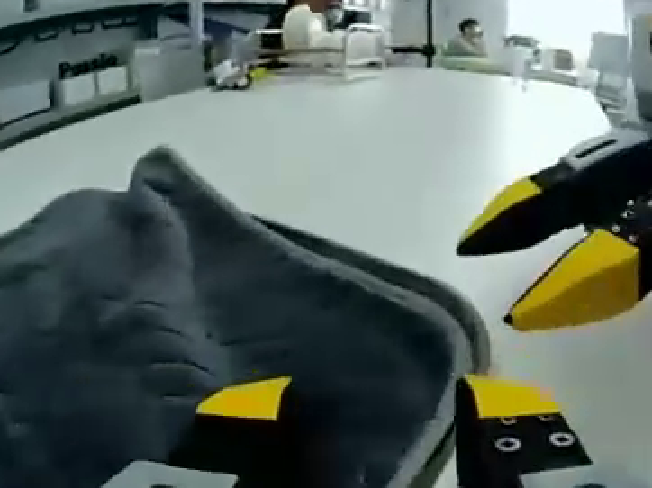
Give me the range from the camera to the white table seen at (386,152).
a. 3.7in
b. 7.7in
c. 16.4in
c
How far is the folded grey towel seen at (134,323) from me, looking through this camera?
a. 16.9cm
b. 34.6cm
a
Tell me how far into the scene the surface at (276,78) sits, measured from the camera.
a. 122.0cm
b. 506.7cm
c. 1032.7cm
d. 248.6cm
a
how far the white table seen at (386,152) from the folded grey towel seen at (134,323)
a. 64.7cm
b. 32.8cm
b
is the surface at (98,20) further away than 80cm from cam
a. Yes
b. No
a
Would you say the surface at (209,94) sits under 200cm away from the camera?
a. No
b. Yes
b
